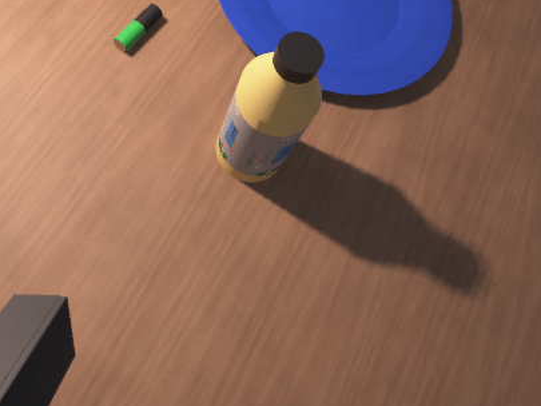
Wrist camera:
[INFO] the bottle near (x=271, y=108) distance from lens: 38cm.
[INFO] the bottle near (x=271, y=108) distance from the battery near (x=138, y=27): 18cm.
[INFO] nearest to cam (the surface at (x=305, y=199)|the surface at (x=130, y=365)): The surface at (x=130, y=365).
[INFO] distance from camera to the battery near (x=138, y=27): 49cm.
[INFO] the surface at (x=530, y=313)-the surface at (x=144, y=286) closer to camera: The surface at (x=144, y=286).
[INFO] the surface at (x=254, y=263) depth estimate: 46cm.
[INFO] est. distance the surface at (x=254, y=263) to the surface at (x=530, y=313): 25cm.
[INFO] the surface at (x=122, y=205) camera distance: 45cm.
